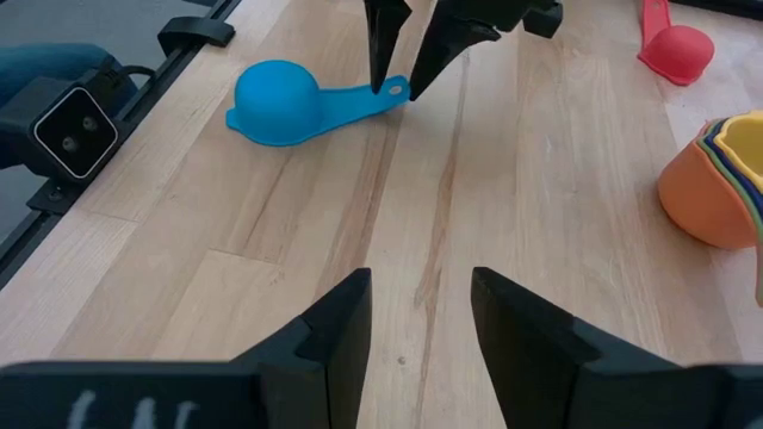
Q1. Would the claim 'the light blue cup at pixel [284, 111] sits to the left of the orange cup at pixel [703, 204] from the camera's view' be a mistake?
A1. no

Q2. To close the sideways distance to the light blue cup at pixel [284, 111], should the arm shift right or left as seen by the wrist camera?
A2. left

